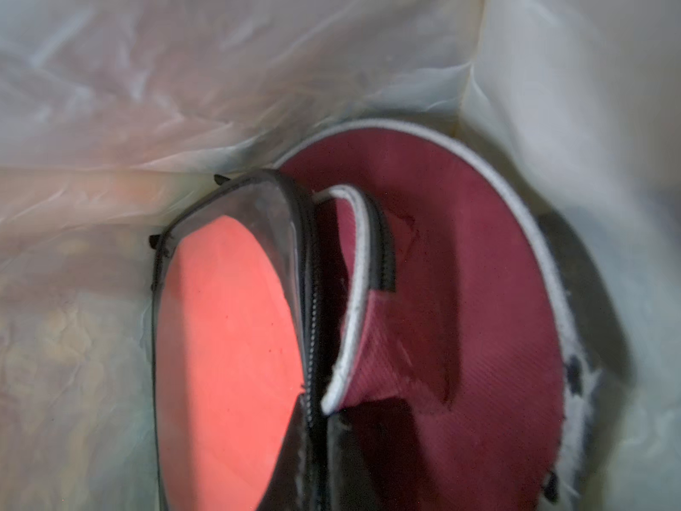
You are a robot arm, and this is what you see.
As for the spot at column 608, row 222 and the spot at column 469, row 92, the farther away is the spot at column 469, row 92.
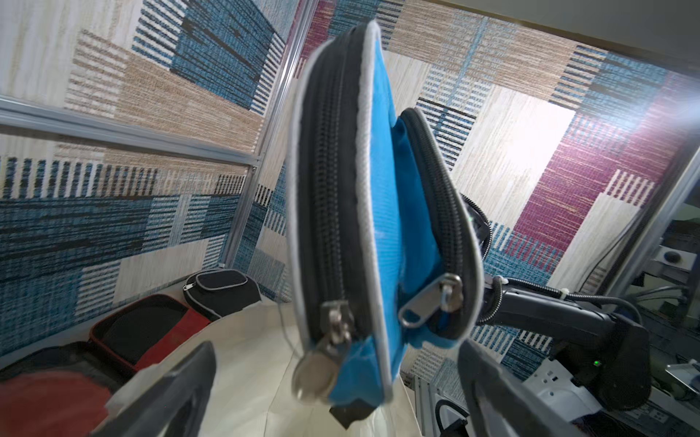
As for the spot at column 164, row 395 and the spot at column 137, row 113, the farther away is the spot at column 137, row 113.
